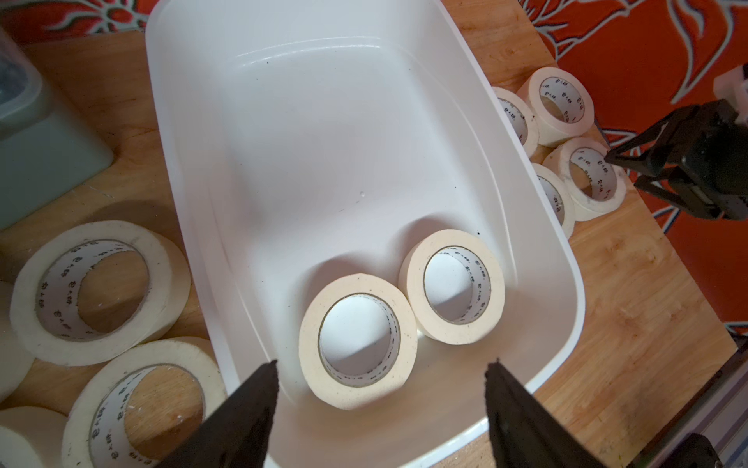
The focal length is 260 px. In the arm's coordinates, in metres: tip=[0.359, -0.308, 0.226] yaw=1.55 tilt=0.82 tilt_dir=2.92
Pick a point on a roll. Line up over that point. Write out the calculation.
Roll: at (71, 338)
Going straight down, the gripper lands at: (338, 339)
Gap right in the image: about -0.220 m
Gap up in the image: about 0.004 m
Image right, in the arm's axes = (cos(yaw), sin(yaw)) = (cos(1.55), sin(1.55)) = (0.021, 1.000)
Image up, in the arm's axes = (-sin(yaw), cos(yaw)) = (-1.000, 0.021)
Move = gap right * image right + gap up * image up = -0.220 * (0.021, 1.000) + 0.004 * (-1.000, 0.021) = (-0.009, -0.220) m
New position = tip + move = (0.359, -0.308) + (-0.009, -0.220) = (0.350, -0.528) m
Length of the move = sqrt((-0.009)^2 + (-0.220)^2) = 0.220 m
Lined up to begin with (within 0.02 m)? 0.220 >= 0.02, so no
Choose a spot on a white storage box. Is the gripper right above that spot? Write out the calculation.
White storage box: at (341, 143)
Going straight down, the gripper lands at: (338, 339)
Gap right in the image: about -0.008 m
Gap up in the image: about 0.225 m
Image right, in the arm's axes = (cos(yaw), sin(yaw)) = (cos(1.55), sin(1.55)) = (0.021, 1.000)
Image up, in the arm's axes = (-sin(yaw), cos(yaw)) = (-1.000, 0.021)
Move = gap right * image right + gap up * image up = -0.008 * (0.021, 1.000) + 0.225 * (-1.000, 0.021) = (-0.225, -0.003) m
New position = tip + move = (0.359, -0.308) + (-0.225, -0.003) = (0.134, -0.311) m
Length of the move = sqrt((-0.225)^2 + (-0.003)^2) = 0.225 m
Lined up (within 0.02 m)? 0.225 >= 0.02, so no
